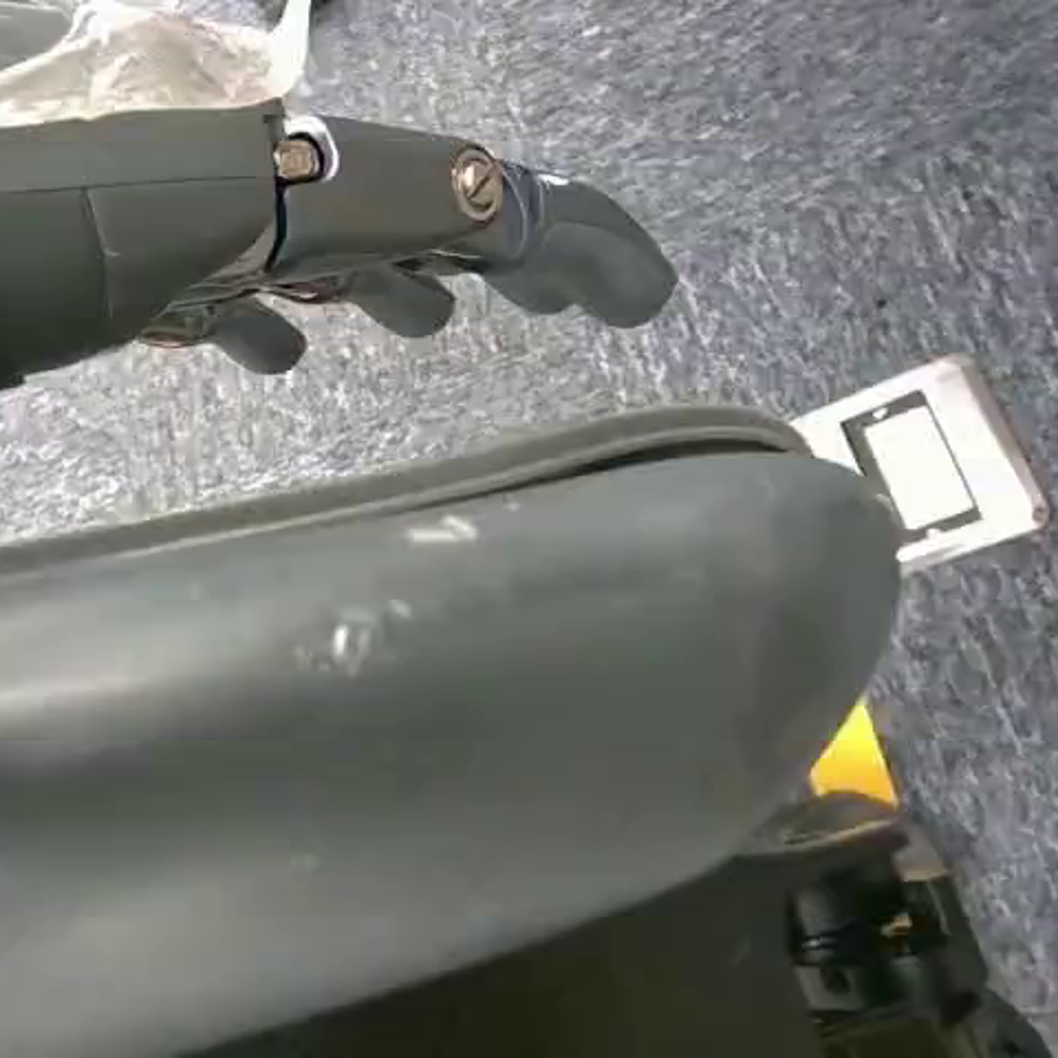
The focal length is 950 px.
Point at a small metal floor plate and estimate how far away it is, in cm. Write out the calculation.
Pixel: (913, 430)
Opposite edges: (880, 384), (965, 553)
Apparent size = √((965 − 880)² + (553 − 384)²) = 189 px
True size ≈ 12.5 cm
Distance = focal length × true size ÷ apparent size = 950 × 12.5 ÷ 189 = 62.8 cm
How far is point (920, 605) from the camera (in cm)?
59.5
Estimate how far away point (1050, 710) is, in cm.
55.2
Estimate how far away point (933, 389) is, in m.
0.622
